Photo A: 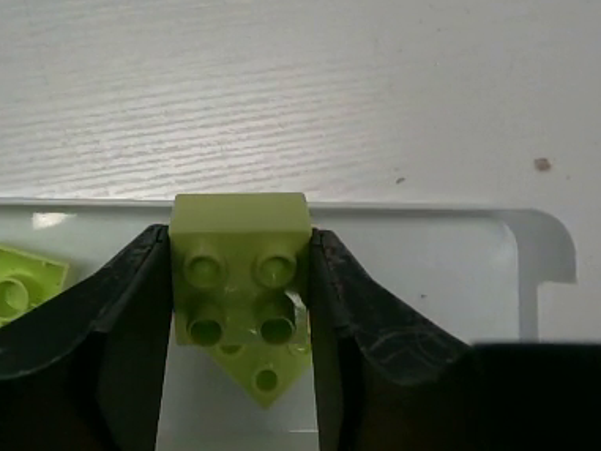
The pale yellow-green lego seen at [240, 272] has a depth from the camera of 13.8cm.
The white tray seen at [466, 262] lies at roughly 22.8cm from the camera.
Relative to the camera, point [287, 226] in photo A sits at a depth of 13.7cm.
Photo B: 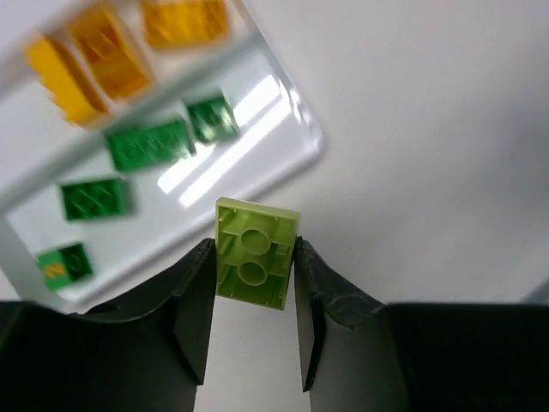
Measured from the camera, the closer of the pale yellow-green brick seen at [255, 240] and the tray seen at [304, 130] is the pale yellow-green brick.
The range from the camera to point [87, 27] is 23.2cm.
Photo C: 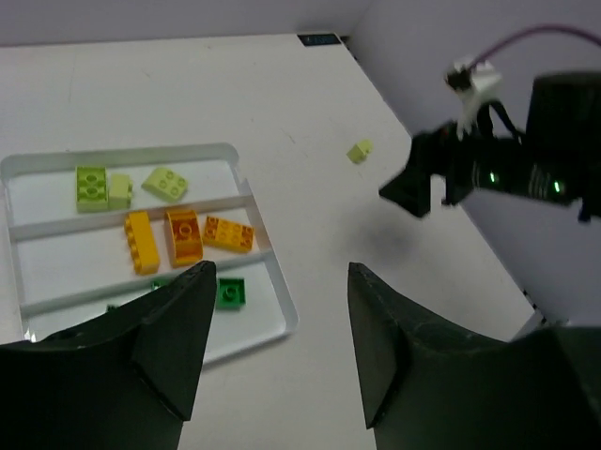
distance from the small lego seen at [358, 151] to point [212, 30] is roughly 32.4cm
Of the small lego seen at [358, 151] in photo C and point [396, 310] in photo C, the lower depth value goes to point [396, 310] in photo C.
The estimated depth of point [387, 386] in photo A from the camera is 5.8cm.
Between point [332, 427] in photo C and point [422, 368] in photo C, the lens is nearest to point [422, 368] in photo C.
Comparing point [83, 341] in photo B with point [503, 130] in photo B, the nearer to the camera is point [83, 341] in photo B.
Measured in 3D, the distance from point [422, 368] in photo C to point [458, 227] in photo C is 68.4cm.
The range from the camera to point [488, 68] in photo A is 23.2cm.
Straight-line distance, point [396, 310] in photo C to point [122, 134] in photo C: 48.0cm.
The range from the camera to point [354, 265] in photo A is 11.8cm.
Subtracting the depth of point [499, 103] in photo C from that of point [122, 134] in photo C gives 9.5cm.
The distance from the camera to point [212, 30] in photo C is 62.5cm.
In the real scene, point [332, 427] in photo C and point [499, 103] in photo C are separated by 40.5cm, point to point.
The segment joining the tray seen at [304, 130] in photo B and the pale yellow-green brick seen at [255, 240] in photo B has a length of 16.1cm.
